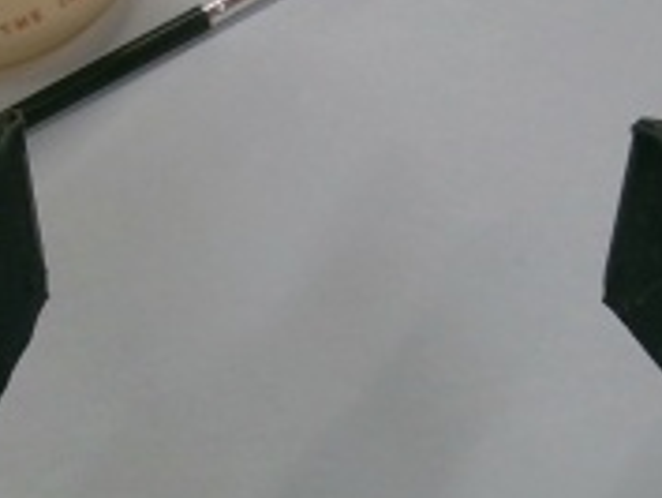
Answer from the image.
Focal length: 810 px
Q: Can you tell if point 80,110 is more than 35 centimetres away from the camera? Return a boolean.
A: False
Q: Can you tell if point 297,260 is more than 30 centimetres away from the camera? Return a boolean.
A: False
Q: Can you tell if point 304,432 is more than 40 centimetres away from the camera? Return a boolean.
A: False
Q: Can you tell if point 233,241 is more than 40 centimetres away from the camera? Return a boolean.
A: False
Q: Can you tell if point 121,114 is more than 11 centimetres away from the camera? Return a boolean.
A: True
